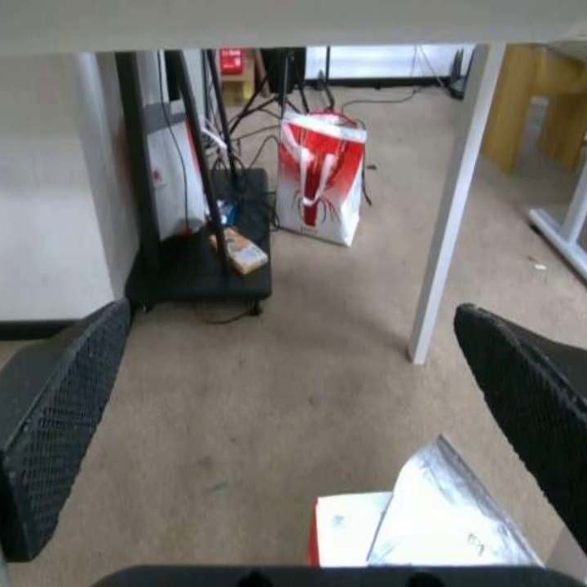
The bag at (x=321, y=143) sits 1.30 metres from the camera.
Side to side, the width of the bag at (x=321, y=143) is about 0.28 metres.
